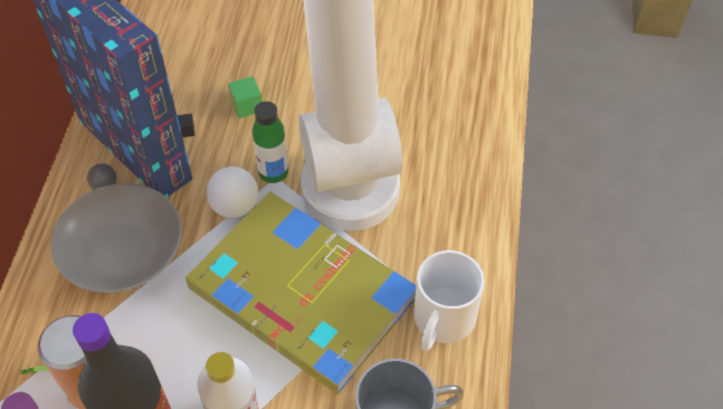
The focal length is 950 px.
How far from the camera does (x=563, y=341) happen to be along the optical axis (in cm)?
193.2

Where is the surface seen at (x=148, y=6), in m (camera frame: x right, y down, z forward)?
(-0.339, -0.315, 1.512)

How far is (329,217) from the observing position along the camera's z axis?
125.2 cm

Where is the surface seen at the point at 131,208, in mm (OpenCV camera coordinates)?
(-309, 5, 1279)

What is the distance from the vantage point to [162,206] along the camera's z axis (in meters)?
1.26

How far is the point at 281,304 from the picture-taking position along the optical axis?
46.45 inches

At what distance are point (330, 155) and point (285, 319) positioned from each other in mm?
208

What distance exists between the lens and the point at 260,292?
3.903 ft

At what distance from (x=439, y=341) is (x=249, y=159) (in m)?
0.38

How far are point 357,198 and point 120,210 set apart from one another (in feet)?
1.05

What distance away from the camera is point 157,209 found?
1270mm

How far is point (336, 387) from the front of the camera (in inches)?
44.29

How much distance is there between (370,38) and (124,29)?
28.2cm

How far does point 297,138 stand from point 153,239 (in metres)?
0.25

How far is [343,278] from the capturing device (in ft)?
3.94

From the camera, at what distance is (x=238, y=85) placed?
1.37m

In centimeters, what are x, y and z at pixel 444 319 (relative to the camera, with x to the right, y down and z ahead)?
(9.8, 13.6, 113.0)
